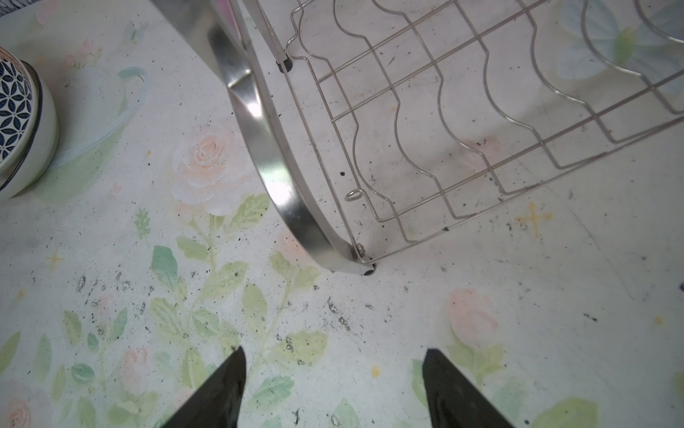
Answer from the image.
the dish rack seen at (509,113) forward distance from tips along the tool axis	16.4 cm
the dish rack seen at (509,113) left-right offset from the fingertips	Right: 15.5 cm
